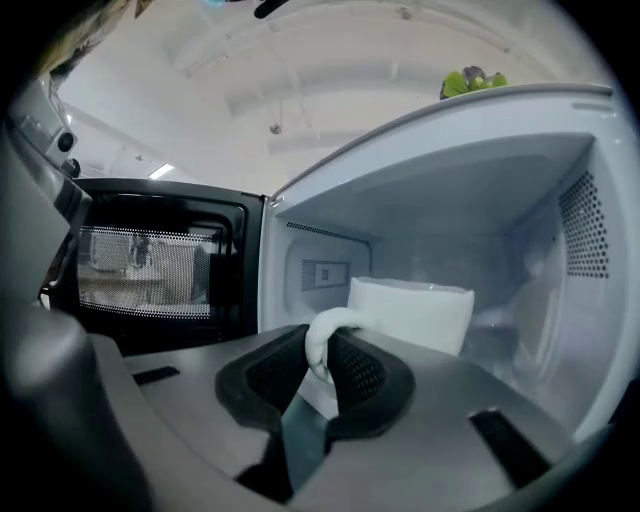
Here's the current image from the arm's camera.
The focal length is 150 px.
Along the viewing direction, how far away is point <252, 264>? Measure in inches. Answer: 7.4 in
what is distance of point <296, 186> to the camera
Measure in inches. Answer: 6.4 in
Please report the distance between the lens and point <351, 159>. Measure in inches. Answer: 4.1 in
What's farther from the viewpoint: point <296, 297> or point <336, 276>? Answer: point <336, 276>
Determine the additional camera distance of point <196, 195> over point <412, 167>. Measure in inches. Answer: 2.9 in
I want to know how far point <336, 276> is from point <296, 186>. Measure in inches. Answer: 8.0 in
